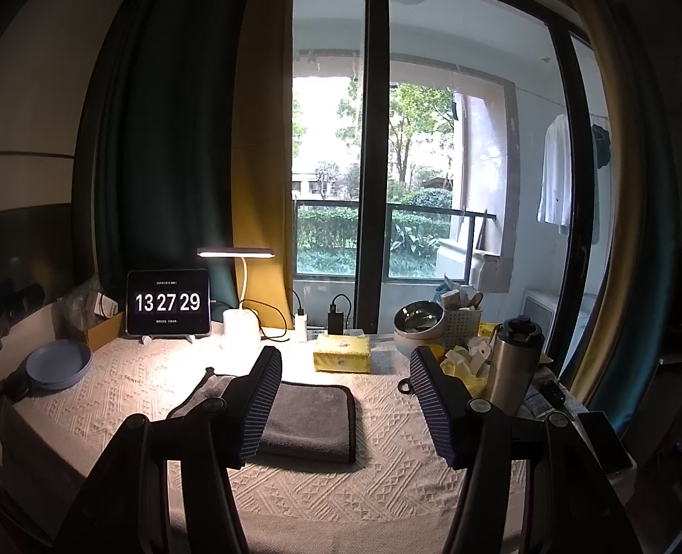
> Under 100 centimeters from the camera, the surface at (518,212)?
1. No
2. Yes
1
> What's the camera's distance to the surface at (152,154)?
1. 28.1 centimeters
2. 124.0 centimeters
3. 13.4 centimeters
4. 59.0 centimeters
4
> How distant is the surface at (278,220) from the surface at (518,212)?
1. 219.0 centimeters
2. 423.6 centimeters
1
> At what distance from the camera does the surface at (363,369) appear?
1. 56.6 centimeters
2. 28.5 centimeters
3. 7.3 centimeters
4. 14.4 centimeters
1
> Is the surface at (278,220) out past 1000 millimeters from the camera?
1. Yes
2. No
2
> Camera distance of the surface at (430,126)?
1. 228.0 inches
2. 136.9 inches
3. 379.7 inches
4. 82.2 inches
4
